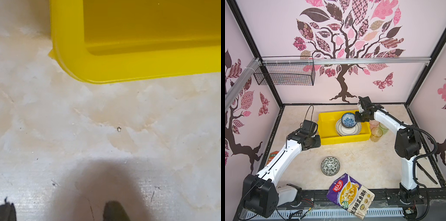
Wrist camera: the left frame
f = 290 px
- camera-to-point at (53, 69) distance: 22 centimetres.
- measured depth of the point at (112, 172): 25 centimetres.
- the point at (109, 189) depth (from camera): 26 centimetres.
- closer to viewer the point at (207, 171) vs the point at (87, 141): The point at (87, 141).
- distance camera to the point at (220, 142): 29 centimetres.
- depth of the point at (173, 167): 28 centimetres.
